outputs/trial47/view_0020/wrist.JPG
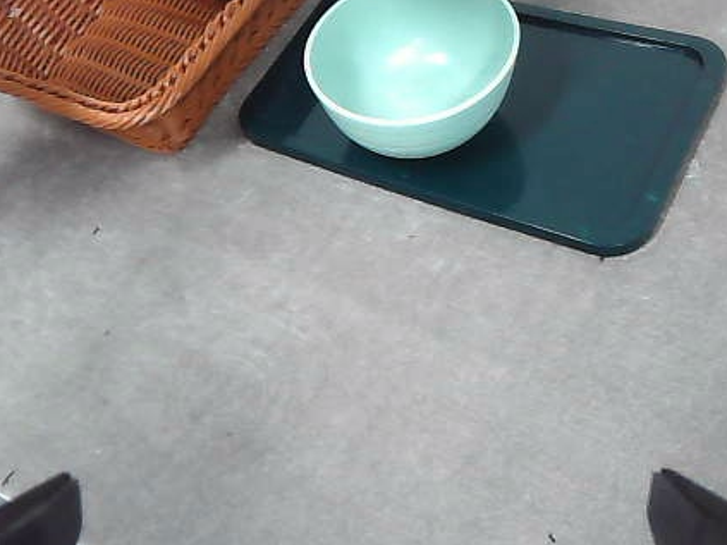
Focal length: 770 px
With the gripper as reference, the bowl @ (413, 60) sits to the right.
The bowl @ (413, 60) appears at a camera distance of 48.2 cm.
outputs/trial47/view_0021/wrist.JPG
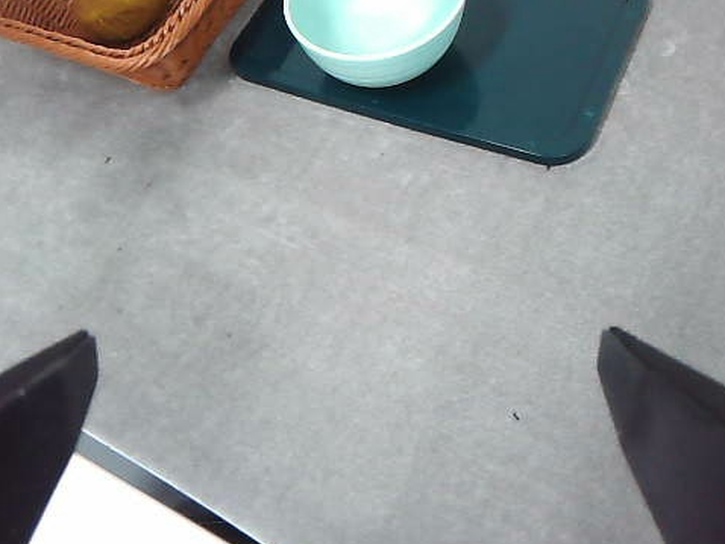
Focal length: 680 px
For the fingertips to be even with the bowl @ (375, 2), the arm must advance 40.4 cm.
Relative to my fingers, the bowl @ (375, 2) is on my right.
